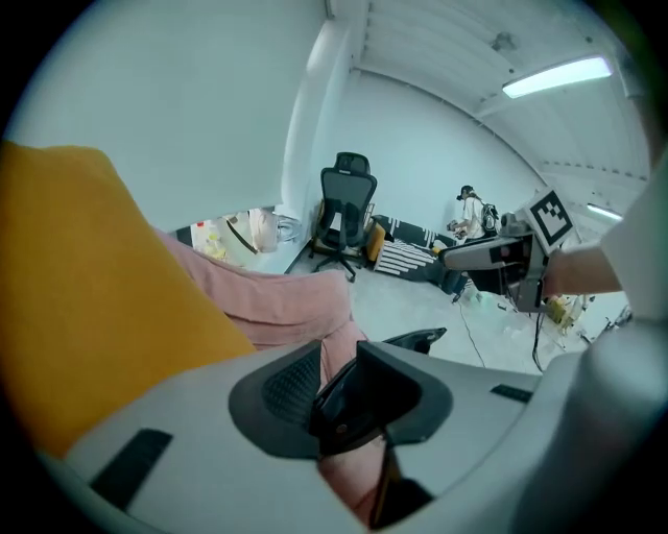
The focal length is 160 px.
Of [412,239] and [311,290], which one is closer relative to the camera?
[311,290]

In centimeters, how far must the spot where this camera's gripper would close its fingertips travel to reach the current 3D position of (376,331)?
121.9

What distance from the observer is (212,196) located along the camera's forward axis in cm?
54.0

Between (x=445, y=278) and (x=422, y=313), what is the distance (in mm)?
851

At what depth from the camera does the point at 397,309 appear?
4.819 feet

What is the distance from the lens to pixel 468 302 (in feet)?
5.905

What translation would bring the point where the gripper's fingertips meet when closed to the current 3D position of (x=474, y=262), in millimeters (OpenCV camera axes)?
(171, -59, 58)

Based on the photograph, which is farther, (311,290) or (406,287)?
(406,287)

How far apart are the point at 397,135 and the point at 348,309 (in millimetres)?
2545

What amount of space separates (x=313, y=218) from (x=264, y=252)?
1273mm

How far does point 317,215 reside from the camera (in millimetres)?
2203

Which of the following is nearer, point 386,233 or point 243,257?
point 243,257

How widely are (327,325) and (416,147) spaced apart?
267.7cm

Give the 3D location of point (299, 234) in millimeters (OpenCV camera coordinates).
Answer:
(-328, -278, 1291)

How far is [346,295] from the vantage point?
477mm

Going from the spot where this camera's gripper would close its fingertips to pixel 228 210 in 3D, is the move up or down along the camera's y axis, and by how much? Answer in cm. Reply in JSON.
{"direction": "up", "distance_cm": 33.8}

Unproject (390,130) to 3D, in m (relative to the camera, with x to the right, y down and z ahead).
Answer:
(0.757, -1.944, 1.755)

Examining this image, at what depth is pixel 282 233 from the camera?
1.189 metres

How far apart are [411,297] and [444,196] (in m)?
1.786

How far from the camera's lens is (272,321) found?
0.300 meters

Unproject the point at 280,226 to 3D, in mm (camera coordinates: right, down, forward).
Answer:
(-468, -327, 1214)

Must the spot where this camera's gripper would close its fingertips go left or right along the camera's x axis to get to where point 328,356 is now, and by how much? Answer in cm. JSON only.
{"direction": "left", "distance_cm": 3.4}

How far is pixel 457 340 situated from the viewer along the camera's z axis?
47.79 inches

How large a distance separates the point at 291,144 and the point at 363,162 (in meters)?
0.608

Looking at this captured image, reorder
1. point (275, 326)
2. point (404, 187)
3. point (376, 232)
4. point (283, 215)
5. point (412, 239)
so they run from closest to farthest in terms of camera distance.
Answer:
point (275, 326) < point (283, 215) < point (376, 232) < point (404, 187) < point (412, 239)

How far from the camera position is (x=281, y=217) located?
1.245m

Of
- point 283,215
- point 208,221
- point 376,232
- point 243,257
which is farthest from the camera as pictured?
point 376,232
